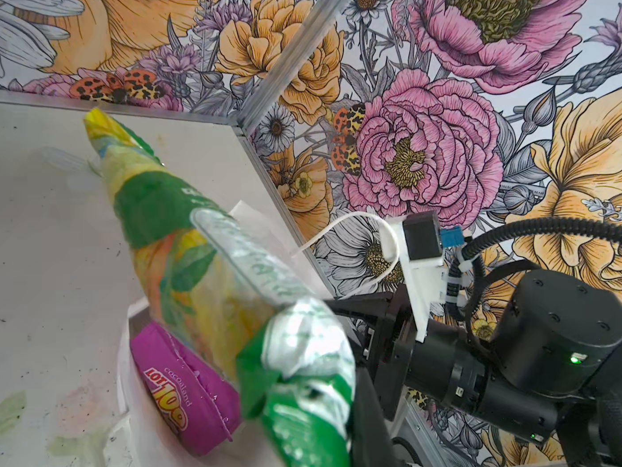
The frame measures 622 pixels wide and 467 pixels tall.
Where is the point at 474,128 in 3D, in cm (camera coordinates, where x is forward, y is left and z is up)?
(54.3, -32.0, 19.2)

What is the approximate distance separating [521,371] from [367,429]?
18.2 centimetres

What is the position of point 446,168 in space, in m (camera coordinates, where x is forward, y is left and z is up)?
(0.588, -0.283, 0.127)

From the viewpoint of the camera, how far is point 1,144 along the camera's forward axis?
46.3cm

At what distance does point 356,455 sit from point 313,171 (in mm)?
759

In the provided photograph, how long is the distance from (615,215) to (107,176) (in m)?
0.668

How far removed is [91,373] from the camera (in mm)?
396

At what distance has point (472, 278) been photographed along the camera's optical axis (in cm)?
23.4

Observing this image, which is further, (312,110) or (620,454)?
(312,110)

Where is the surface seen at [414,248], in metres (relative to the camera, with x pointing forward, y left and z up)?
(0.231, -0.083, -0.011)

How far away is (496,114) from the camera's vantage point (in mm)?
517

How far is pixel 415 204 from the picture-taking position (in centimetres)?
64.5

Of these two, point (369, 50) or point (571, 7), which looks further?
point (369, 50)

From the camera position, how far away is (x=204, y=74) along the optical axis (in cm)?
68.3

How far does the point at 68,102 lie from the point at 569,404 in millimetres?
782

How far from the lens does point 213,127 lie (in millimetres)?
763

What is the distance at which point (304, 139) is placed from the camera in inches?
31.22

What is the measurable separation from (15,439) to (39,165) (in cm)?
33.1

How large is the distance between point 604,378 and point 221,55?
0.760 m

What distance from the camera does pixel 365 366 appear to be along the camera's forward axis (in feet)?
0.882

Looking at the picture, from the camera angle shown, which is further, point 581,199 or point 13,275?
point 581,199

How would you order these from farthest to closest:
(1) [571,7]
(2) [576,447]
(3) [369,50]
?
(3) [369,50] > (1) [571,7] > (2) [576,447]

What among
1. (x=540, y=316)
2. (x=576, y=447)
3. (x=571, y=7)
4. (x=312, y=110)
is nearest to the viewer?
(x=540, y=316)
